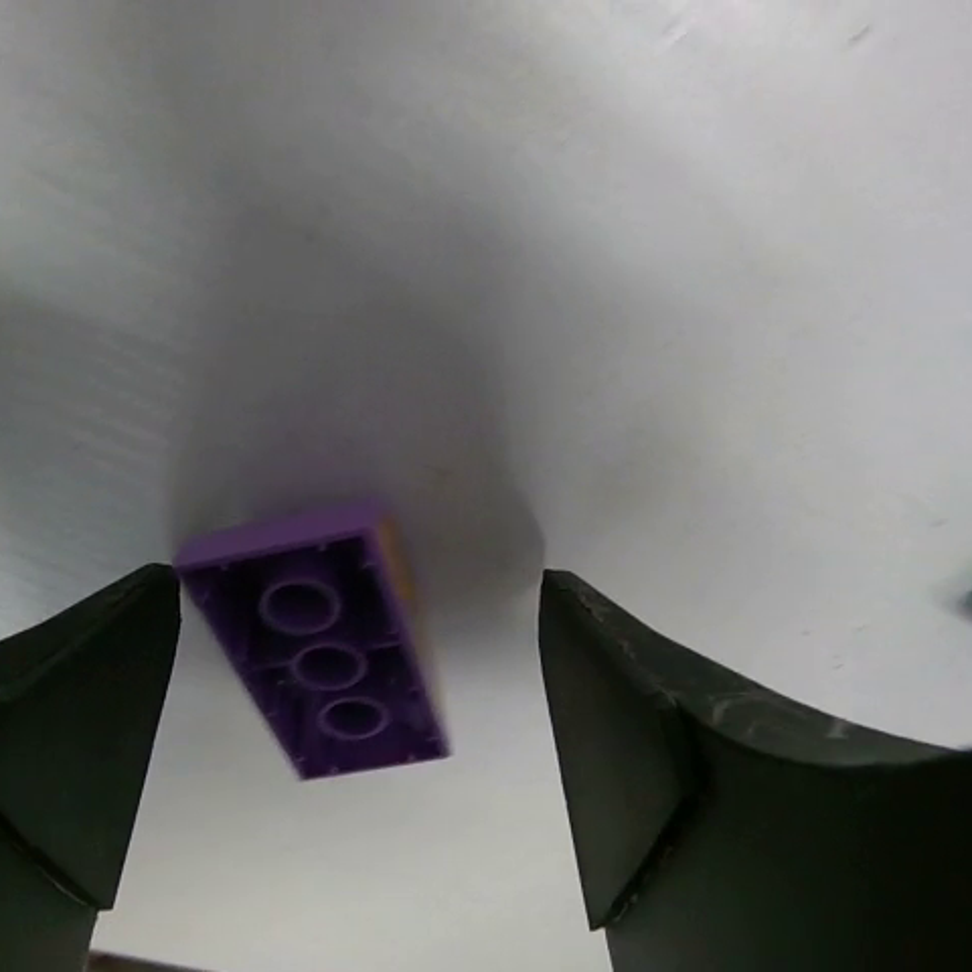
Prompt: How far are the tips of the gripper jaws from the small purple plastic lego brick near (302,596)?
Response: 0.014 meters

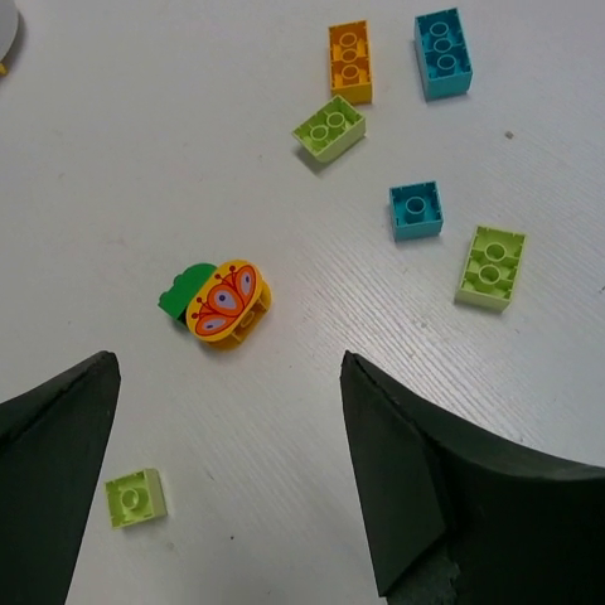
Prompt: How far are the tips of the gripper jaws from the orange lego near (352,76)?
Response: 0.328 meters

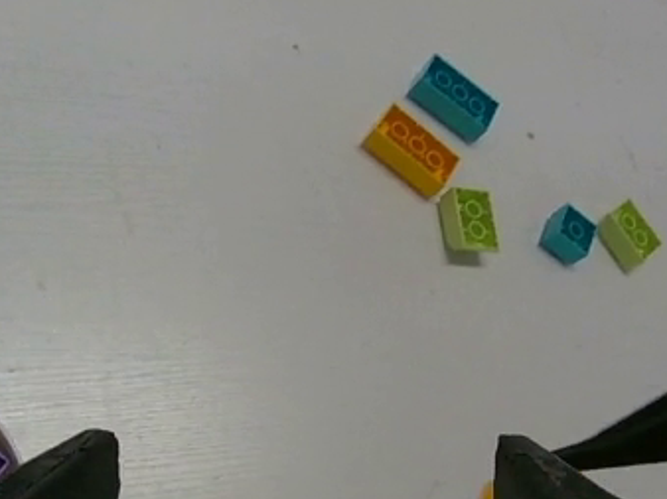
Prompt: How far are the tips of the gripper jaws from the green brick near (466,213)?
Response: 0.428 meters

